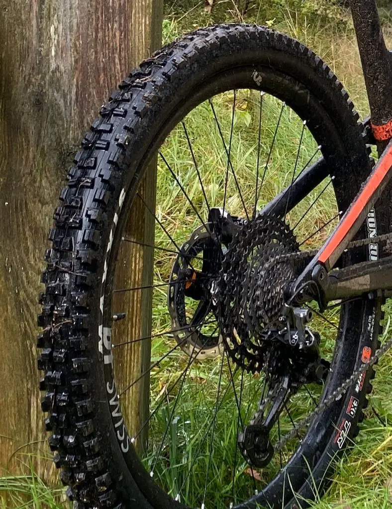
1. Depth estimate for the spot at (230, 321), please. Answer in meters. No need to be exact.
That's 1.25 m.
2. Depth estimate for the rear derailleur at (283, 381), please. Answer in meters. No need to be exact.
That's 1.37 m.
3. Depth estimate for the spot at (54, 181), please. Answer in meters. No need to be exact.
That's 1.24 m.
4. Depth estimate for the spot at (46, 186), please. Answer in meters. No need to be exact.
That's 1.25 m.
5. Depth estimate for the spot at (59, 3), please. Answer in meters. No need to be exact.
That's 1.20 m.
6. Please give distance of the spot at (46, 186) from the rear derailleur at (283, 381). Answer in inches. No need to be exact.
Somewhere around 17 in.
